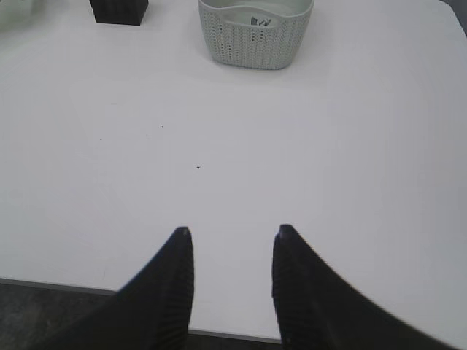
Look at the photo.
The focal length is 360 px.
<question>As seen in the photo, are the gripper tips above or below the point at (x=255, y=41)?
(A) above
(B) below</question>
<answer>B</answer>
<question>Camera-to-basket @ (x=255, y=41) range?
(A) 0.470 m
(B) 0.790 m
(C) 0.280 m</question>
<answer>A</answer>
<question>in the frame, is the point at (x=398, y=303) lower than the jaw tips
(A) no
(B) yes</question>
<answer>B</answer>
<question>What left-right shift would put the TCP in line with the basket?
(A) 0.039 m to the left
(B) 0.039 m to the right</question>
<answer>B</answer>
